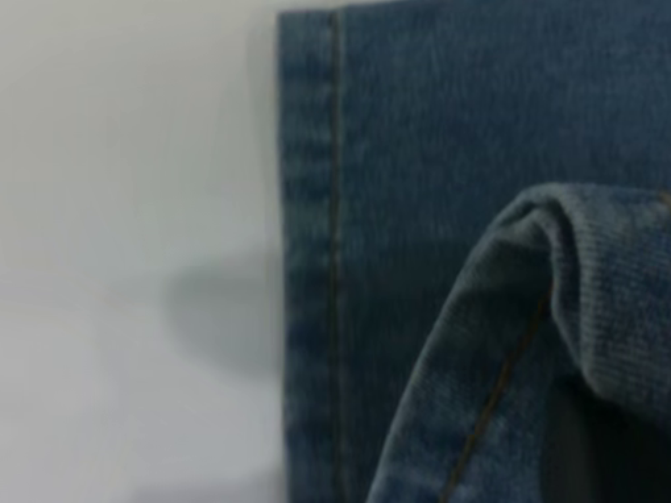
**Question:** does the spot at pixel column 189, row 250 exceed 10 in in distance from the camera
(Y/N)
**Answer:** N

**Question:** What depth does the camera see the spot at pixel column 174, row 240 at?
**Answer:** The spot at pixel column 174, row 240 lies at roughly 8.0 in from the camera.

**Question:** I'm trying to tell which is farther from the camera, the spot at pixel column 587, row 398 or the spot at pixel column 197, row 470.
**Answer:** For the spot at pixel column 587, row 398 versus the spot at pixel column 197, row 470, the deeper object is the spot at pixel column 197, row 470.

**Question:** am i right that the spot at pixel column 194, row 161 is further from camera than the spot at pixel column 642, row 469
(Y/N)
**Answer:** Y

**Question:** Checking: how far is the spot at pixel column 178, row 289 from my camera right now?
**Answer:** The distance from the camera to the spot at pixel column 178, row 289 is 7.9 in.

